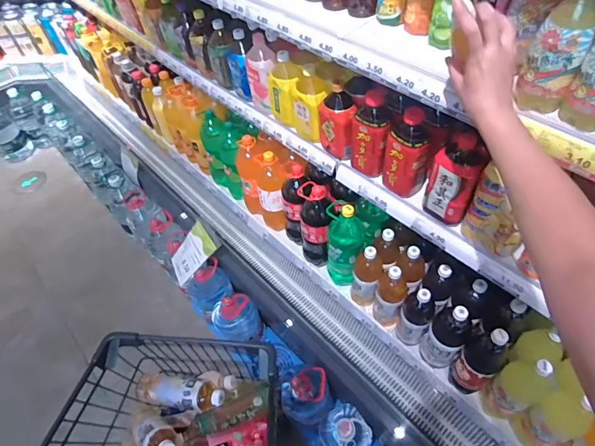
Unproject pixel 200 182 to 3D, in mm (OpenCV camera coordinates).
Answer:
(-408, -171, 1600)

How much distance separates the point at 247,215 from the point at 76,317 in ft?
3.064

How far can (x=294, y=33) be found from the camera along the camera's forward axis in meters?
0.785

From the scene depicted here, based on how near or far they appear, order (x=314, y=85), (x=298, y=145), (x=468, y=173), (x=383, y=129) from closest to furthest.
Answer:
(x=468, y=173)
(x=383, y=129)
(x=314, y=85)
(x=298, y=145)

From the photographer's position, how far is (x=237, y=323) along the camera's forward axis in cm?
133.6

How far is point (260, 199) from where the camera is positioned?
49.65 inches

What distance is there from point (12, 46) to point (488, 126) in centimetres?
267.1

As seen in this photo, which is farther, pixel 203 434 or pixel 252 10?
pixel 252 10

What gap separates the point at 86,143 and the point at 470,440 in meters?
1.963

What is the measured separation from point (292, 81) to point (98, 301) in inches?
54.09

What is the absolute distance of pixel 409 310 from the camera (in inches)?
37.77

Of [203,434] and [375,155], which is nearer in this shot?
[203,434]

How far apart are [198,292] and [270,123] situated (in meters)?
0.681

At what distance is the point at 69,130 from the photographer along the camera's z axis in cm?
198.9

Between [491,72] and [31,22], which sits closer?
[491,72]

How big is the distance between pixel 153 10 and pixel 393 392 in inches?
56.48

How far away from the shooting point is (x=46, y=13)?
2053 millimetres

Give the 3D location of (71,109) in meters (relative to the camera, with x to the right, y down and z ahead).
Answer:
(-1.207, -0.606, 2.035)

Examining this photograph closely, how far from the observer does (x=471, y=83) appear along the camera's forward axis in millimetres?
465

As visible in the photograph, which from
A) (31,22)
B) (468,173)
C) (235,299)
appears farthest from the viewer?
(31,22)

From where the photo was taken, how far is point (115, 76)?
1.695 metres

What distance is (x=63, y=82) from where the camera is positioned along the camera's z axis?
2.225m

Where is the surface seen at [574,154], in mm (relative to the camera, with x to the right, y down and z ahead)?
(378, -94, 506)
